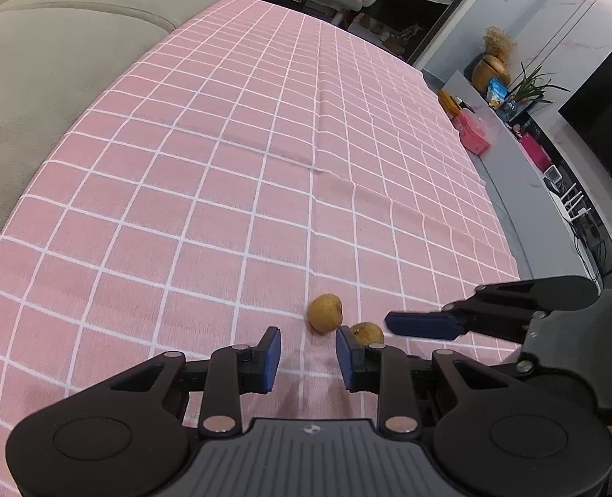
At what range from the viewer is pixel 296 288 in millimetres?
219

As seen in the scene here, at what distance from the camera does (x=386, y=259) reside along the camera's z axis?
0.274 metres

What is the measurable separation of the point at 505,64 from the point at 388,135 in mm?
2464

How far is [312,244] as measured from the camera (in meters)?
0.246

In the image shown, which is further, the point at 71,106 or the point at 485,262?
the point at 485,262

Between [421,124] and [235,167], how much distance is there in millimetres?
408

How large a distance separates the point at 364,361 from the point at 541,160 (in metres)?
2.093

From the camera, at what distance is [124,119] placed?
0.236 m

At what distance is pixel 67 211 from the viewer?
171mm

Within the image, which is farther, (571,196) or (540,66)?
(540,66)

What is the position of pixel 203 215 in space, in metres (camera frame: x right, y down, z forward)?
(-0.076, -0.025, 0.219)

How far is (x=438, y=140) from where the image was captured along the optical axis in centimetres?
50.9

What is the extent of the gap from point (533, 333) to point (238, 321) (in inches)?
6.63

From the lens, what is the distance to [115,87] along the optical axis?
0.255 m

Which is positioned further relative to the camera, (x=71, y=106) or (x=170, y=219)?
(x=71, y=106)

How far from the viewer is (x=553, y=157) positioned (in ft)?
4.813

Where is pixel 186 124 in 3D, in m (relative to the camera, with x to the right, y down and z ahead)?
(-0.114, -0.118, 0.262)

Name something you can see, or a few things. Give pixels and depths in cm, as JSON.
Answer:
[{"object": "pink checked tablecloth", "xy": [226, 190], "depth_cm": 24.0}, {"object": "low grey shelf", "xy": [517, 182], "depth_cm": 149.6}]
